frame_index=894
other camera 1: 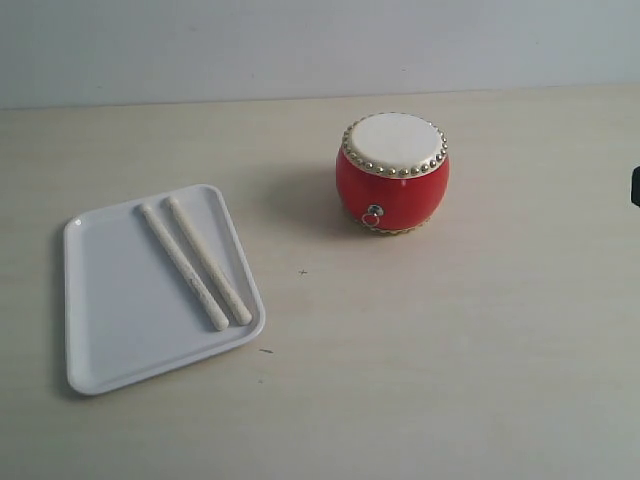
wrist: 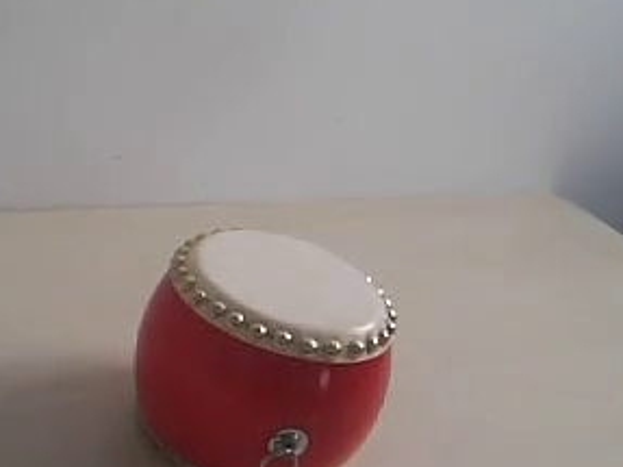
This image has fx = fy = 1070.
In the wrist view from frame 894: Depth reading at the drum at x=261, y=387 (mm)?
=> 506 mm
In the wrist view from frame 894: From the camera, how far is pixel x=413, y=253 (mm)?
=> 903 mm
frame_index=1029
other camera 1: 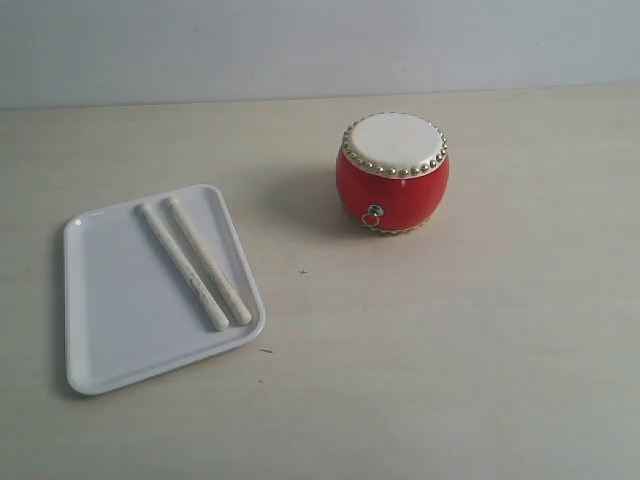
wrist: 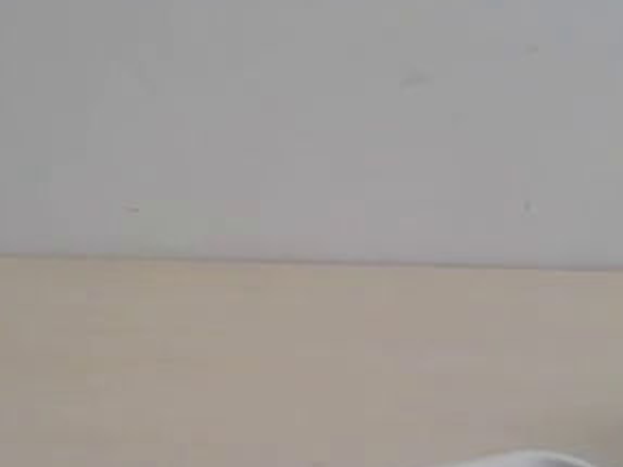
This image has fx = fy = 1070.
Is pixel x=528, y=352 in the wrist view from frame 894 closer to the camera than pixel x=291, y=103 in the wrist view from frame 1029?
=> no
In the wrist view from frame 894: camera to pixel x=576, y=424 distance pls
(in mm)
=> 722 mm
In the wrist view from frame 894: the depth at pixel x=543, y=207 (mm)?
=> 1100 mm
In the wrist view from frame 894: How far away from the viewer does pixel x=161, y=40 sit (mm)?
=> 751 mm
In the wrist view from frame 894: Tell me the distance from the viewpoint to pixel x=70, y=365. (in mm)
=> 604 mm
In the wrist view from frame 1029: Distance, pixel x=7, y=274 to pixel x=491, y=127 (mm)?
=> 300 mm
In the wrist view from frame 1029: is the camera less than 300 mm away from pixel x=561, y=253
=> no
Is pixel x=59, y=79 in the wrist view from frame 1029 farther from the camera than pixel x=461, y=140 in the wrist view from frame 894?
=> no
